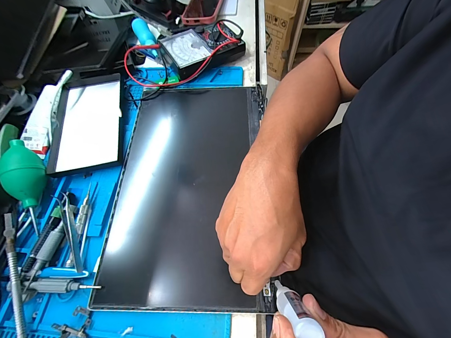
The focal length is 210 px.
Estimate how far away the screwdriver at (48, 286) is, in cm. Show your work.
Edges: (6, 286), (101, 286)
True size across the line of sight ≈ 11.4 cm
Apparent size = 101 - 6 = 95 px
Distance from the camera = focal length × true size / apparent size = 210 × 11.4 / 95 = 25.2 cm
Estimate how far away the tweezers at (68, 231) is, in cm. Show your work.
Edges: (55, 196), (79, 272)
True size across the line of sight ≈ 10.8 cm
Apparent size = √((79 - 55)² + (272 - 196)²) = 80 px
Distance from the camera = focal length × true size / apparent size = 210 × 10.8 / 80 = 28.4 cm
